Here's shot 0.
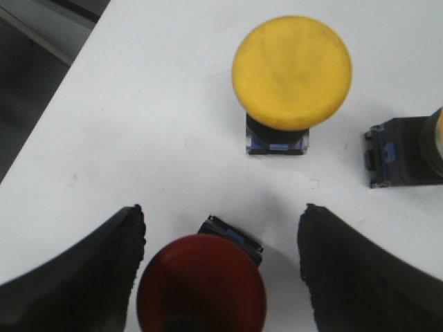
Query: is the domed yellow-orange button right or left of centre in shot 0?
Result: right
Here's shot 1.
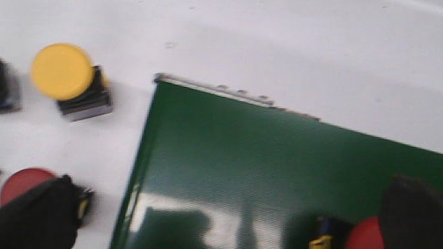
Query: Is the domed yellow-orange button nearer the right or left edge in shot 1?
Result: left
